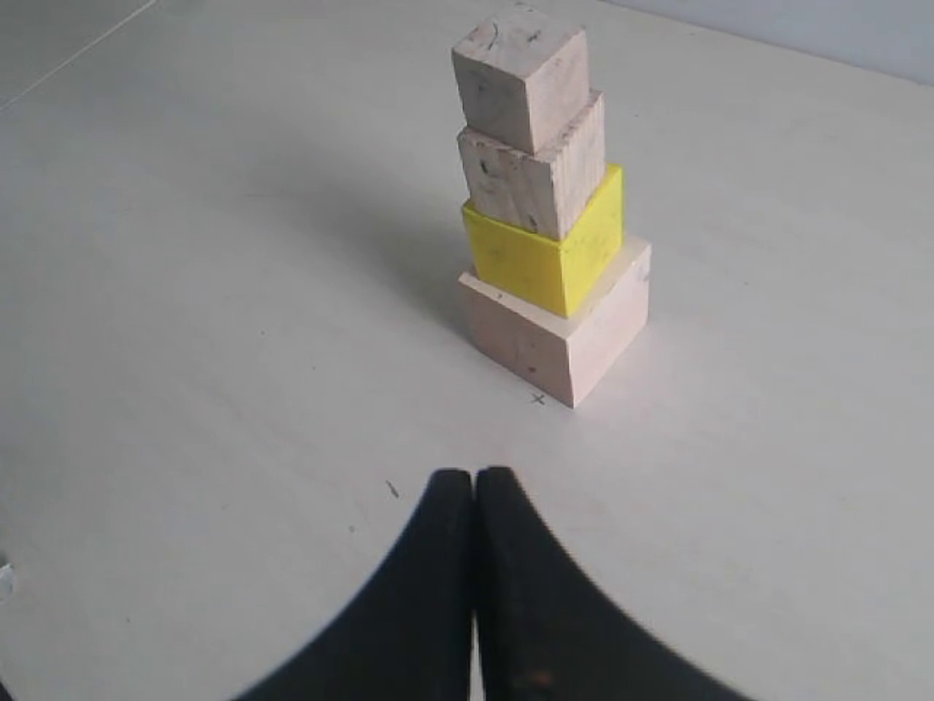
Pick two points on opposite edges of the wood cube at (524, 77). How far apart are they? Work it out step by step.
Physical span ~ 6.3 cm
Opposite edges: (452, 49), (585, 102)
Apparent span = sqrt((585 - 452)**2 + (102 - 49)**2) = 143 px
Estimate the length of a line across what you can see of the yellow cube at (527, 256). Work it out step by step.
Physical span ~ 8.4 cm
Opposite edges: (476, 270), (622, 231)
Apparent span = sqrt((622 - 476)**2 + (270 - 231)**2) = 151 px
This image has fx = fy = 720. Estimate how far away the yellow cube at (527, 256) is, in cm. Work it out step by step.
Depth = focal length * physical span / apparent span = 720 * 8.4 / 151 = 40.1 cm
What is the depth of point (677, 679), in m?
0.063
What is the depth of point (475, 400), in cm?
46.9
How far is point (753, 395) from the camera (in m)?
0.441
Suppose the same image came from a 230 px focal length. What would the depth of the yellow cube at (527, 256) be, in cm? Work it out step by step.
Depth = focal length * physical span / apparent span = 230 * 8.4 / 151 = 12.8 cm
